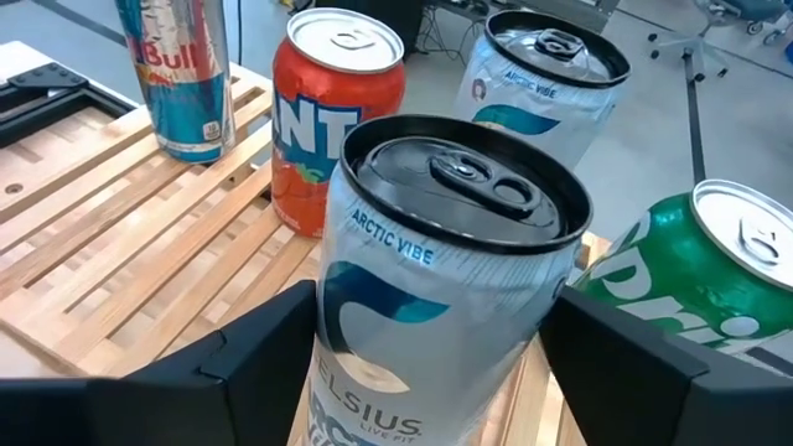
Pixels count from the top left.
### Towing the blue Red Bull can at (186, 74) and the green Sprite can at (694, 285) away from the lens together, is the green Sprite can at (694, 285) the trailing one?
yes

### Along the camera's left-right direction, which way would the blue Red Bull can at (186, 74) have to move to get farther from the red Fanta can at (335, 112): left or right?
left

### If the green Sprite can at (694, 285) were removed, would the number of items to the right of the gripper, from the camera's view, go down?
yes

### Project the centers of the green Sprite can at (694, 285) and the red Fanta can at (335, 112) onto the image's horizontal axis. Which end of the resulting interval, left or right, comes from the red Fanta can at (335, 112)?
left

